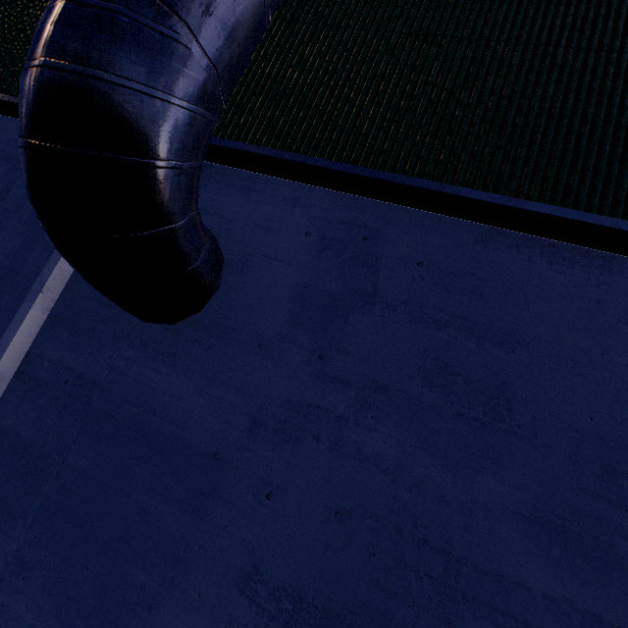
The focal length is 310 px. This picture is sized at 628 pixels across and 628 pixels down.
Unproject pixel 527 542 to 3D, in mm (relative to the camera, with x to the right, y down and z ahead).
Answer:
(1296, 1385, 1906)

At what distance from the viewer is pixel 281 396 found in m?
2.38

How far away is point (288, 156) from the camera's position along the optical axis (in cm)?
265

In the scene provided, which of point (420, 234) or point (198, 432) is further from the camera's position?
point (420, 234)

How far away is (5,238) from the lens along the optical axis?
9.77ft

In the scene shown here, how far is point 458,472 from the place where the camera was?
2061mm

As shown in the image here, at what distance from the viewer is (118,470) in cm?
242

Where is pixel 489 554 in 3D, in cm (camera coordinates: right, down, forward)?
(107, 147, 192)

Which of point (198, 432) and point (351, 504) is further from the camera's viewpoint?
point (198, 432)

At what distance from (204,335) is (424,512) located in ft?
6.74

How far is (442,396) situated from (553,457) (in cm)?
74

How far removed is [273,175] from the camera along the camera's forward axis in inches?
116

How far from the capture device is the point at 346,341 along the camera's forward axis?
2.41 meters

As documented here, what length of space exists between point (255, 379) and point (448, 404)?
4.66 ft

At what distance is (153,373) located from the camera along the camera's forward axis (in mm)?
2594

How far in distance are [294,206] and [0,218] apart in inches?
114

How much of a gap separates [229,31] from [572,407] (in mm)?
3247

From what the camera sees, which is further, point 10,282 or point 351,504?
point 10,282

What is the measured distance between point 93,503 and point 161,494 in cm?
56

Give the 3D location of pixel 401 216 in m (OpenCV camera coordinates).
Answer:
(0.73, -0.82, 2.63)

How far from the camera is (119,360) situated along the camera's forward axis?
2676 mm
